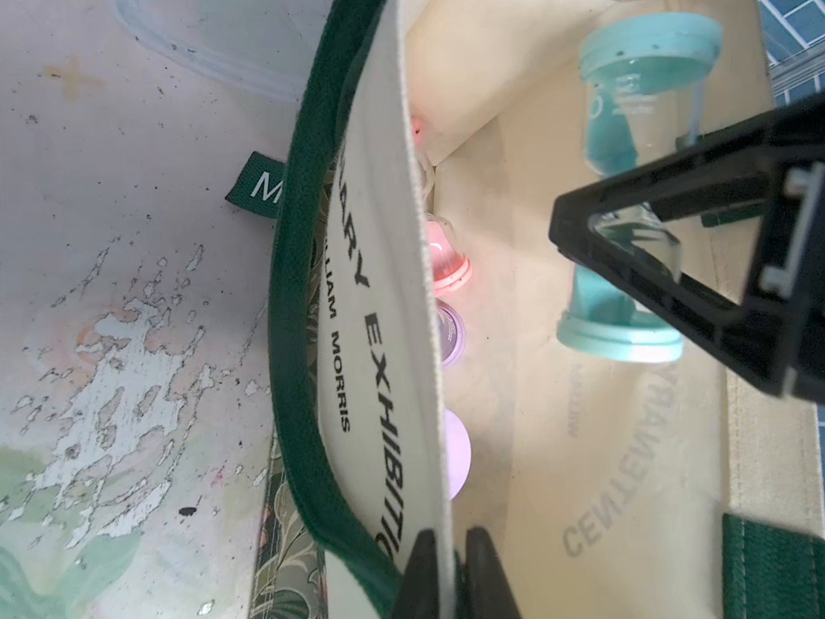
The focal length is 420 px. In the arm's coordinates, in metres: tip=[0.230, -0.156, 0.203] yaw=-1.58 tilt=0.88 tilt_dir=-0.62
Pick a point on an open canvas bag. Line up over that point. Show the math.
Open canvas bag: pixel (550, 50)
Spot straight below the gripper: (270, 431)
Gap right in the picture ≈ 0.067 m
Gap up in the picture ≈ 0.162 m
Picture right, in the arm's axes = (cos(yaw), sin(yaw)) = (cos(-1.58), sin(-1.58)) = (-0.009, -1.000)
Picture up, in the arm's axes = (-sin(yaw), cos(yaw)) = (1.000, -0.009)
Move = gap right · picture right + gap up · picture up = 0.067 · (-0.009, -1.000) + 0.162 · (1.000, -0.009) = (0.161, -0.068) m
Goal = tip + move = (0.230, -0.156) + (0.161, -0.068) = (0.391, -0.224) m
Length of the move = √(0.161² + (-0.068)²) = 0.175 m
Lined up before moving (within 0.02 m)? 0.175 ≥ 0.02, so no
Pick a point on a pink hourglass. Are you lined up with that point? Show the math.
Pink hourglass: pixel (449, 262)
Spot straight below the gripper: (270, 431)
Gap right in the picture ≈ 0.087 m
Gap up in the picture ≈ 0.098 m
Picture right, in the arm's axes = (cos(yaw), sin(yaw)) = (cos(-1.58), sin(-1.58)) = (-0.009, -1.000)
Picture up, in the arm's axes = (-sin(yaw), cos(yaw)) = (1.000, -0.009)
Move = gap right · picture right + gap up · picture up = 0.087 · (-0.009, -1.000) + 0.098 · (1.000, -0.009) = (0.097, -0.088) m
Goal = tip + move = (0.230, -0.156) + (0.097, -0.088) = (0.327, -0.244) m
Length of the move = √(0.097² + (-0.088)²) = 0.131 m
Lined up (within 0.02 m)? 0.131 ≥ 0.02, so no
